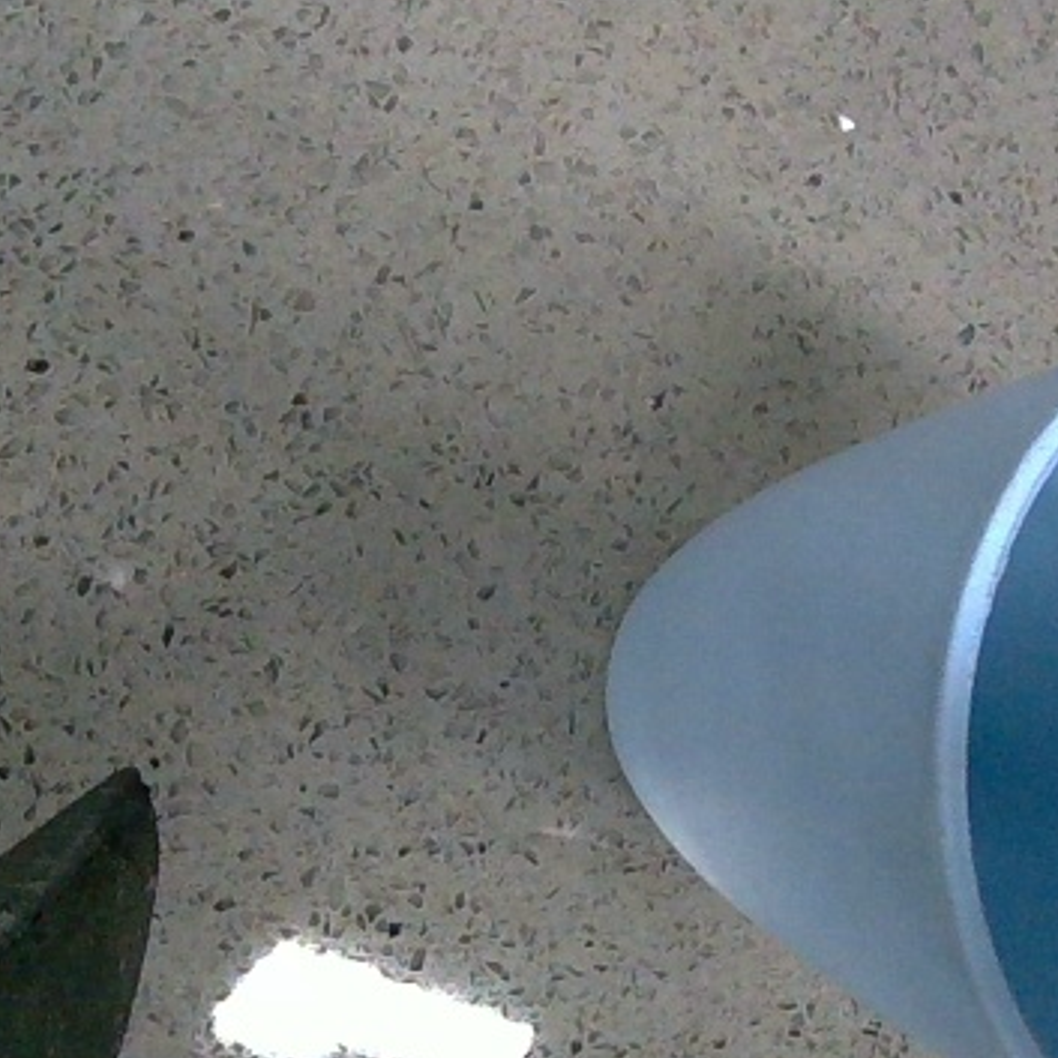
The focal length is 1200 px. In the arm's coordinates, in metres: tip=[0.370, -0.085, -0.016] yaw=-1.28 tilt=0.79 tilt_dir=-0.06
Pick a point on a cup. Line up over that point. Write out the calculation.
Cup: at (870, 738)
Going straight down, the gripper lands at: (420, 832)
Error right in the picture ~ 0.012 m
Error up in the picture ~ 0.007 m
Picture right, in the arm's axes = (cos(yaw), sin(yaw)) = (cos(-1.28), sin(-1.28)) = (0.287, -0.958)
Picture up, in the arm's axes = (-sin(yaw), cos(yaw)) = (0.958, 0.287)
Move = error right * picture right + error up * picture up = 0.012 * (0.287, -0.958) + 0.007 * (0.958, 0.287) = (0.010, -0.009) m
New position = tip + move = (0.370, -0.085) + (0.010, -0.009) = (0.380, -0.094) m
Distance to move = sqrt(0.010**2 + (-0.009)**2) = 0.013 m
Lined up to begin with (within 0.02 m)? 0.013 < 0.02, so yes
